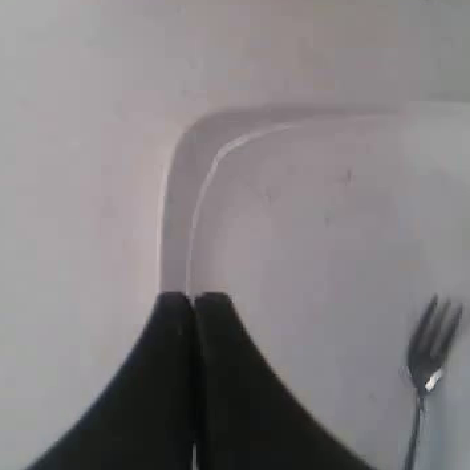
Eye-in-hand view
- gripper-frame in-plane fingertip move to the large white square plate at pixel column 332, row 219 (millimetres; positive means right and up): (81, -84)
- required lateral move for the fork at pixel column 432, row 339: right
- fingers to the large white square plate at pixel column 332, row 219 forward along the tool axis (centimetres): 23.0
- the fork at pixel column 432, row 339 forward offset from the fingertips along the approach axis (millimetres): 204
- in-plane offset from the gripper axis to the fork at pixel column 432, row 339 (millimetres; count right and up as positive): (135, -143)
